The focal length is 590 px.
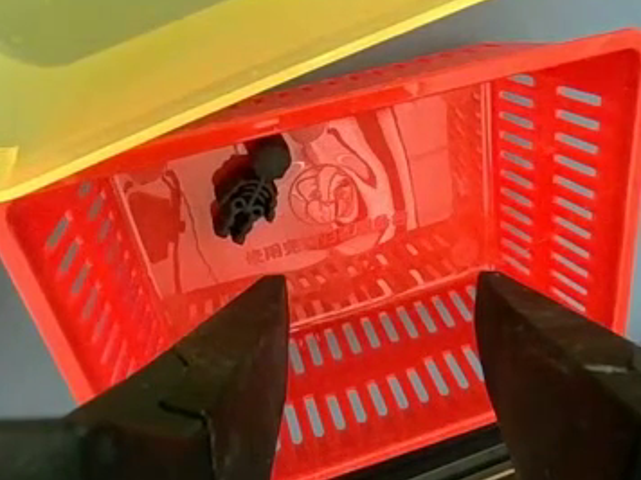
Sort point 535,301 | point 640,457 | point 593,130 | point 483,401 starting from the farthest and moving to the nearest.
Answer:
point 483,401 > point 593,130 > point 535,301 > point 640,457

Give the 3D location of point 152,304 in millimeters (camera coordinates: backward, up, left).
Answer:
(-193, -21, 55)

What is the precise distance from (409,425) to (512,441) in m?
0.095

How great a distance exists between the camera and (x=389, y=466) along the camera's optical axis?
0.258 m

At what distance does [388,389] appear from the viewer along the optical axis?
0.195 meters

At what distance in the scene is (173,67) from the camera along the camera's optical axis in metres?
0.131

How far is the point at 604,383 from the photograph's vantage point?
68 mm

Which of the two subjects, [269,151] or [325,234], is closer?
[269,151]

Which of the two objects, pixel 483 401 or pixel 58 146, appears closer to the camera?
pixel 58 146

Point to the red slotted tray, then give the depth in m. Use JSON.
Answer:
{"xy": [364, 266], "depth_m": 0.212}

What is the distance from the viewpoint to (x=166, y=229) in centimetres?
18.6

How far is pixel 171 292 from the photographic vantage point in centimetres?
19.7

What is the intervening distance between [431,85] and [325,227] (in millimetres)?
83

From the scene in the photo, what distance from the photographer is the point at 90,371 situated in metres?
0.141

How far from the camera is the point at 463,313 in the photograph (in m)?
0.214

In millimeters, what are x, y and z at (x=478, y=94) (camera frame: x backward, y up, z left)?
(-189, 48, -51)

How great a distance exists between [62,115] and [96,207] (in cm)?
3.9

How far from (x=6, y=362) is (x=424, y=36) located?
0.170 metres
